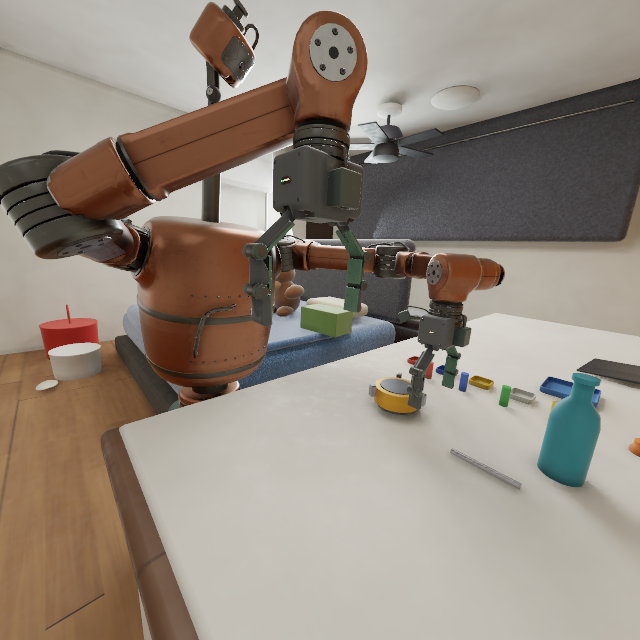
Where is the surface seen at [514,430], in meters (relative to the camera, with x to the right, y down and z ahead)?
(0.416, 0.236, 0.618)

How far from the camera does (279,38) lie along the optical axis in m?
2.174

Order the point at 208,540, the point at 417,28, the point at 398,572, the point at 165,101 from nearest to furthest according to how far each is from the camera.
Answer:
the point at 398,572 < the point at 208,540 < the point at 417,28 < the point at 165,101

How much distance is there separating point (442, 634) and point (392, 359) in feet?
2.498

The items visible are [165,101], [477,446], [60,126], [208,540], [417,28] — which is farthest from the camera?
[165,101]

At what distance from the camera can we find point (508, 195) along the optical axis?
3.180 metres

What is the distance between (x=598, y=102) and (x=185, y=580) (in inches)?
163.72

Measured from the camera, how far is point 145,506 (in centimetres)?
39.9

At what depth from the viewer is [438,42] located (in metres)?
2.131

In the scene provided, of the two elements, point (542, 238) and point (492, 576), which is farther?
point (542, 238)

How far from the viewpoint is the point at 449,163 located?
11.788 ft

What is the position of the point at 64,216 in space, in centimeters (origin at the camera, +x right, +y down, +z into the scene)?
(-29.6, -12.0, 33.5)

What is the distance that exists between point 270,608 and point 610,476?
23.10 inches

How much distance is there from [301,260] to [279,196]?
650 millimetres

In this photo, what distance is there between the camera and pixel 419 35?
2073mm

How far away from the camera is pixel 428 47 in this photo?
218.6cm

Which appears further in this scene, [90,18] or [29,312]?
[29,312]

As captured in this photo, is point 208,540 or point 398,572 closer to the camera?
point 398,572

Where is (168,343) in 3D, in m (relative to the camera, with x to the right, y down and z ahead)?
(-0.413, 0.064, 0.786)

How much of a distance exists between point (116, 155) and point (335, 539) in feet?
1.674

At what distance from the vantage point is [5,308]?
108.96 inches

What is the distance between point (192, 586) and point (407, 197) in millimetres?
4465

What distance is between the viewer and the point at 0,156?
2561 mm
